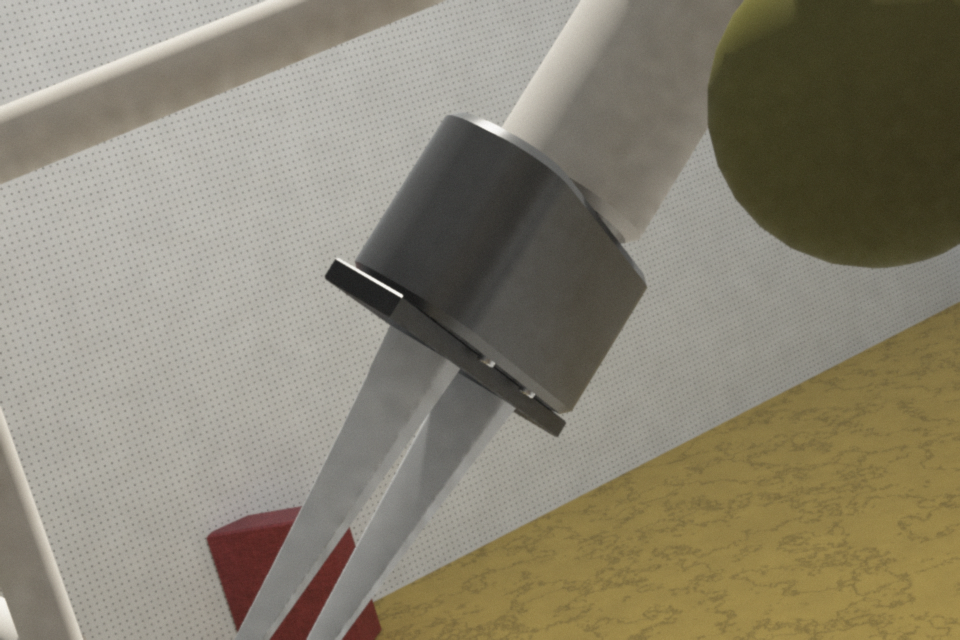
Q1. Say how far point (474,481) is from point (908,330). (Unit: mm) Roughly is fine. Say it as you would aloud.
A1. One thousand two hundred eighty-seven millimetres.

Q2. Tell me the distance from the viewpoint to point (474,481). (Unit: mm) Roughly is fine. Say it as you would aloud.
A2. Two thousand nine hundred fifty-eight millimetres.

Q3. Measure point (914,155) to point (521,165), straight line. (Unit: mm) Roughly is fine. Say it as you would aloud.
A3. One hundred twenty millimetres.

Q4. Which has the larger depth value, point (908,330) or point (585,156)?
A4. Point (908,330).

